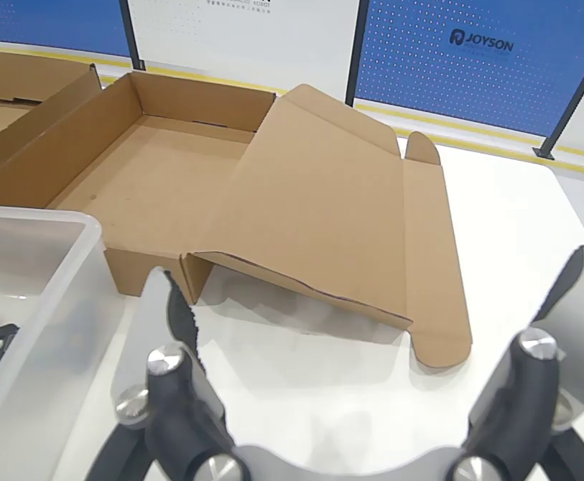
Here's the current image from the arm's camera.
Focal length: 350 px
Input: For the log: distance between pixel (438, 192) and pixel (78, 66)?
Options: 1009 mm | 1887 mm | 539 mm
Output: 539 mm
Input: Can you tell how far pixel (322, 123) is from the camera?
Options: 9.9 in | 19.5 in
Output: 19.5 in
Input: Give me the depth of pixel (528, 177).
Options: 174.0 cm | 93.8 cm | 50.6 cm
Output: 50.6 cm
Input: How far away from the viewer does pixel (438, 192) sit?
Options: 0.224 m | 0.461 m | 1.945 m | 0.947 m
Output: 0.461 m
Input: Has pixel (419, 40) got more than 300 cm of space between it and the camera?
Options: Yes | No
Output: No
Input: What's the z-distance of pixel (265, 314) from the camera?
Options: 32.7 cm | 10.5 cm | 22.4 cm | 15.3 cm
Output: 32.7 cm
